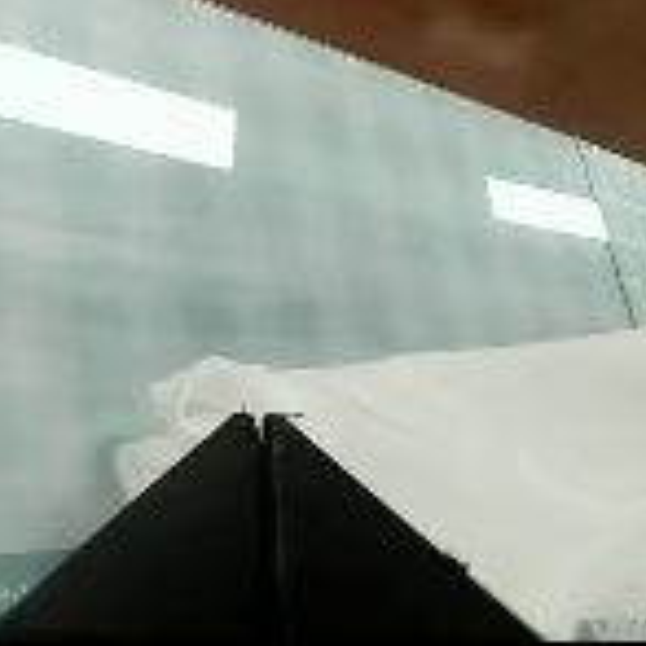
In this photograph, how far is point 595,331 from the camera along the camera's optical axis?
976 millimetres

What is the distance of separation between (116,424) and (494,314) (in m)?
0.401

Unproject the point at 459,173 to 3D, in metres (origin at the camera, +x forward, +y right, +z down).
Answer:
(0.906, 0.116, -0.128)

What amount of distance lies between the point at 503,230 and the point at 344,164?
197 mm

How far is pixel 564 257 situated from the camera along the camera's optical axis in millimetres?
989

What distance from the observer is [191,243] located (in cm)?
64.6

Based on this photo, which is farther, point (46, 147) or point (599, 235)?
point (599, 235)

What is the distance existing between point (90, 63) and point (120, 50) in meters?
0.032

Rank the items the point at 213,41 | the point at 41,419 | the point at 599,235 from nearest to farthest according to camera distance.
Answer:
the point at 41,419
the point at 213,41
the point at 599,235

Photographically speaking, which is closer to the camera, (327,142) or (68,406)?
(68,406)

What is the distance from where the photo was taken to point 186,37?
71.7 centimetres

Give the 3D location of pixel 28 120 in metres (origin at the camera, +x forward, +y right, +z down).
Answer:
(0.589, -0.167, -0.115)

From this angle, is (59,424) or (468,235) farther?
(468,235)

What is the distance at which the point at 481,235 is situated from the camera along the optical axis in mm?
895

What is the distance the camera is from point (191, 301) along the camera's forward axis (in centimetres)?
62.8

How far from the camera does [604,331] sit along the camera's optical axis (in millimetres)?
989

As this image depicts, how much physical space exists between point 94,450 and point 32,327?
0.071 meters

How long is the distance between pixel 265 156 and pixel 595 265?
0.425 meters

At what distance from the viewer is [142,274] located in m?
0.607

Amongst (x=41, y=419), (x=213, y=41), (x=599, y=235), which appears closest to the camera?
(x=41, y=419)

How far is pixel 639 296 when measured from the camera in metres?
1.069

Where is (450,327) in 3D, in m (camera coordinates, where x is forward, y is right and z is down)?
(0.814, 0.097, 0.003)

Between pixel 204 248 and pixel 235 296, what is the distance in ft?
0.117
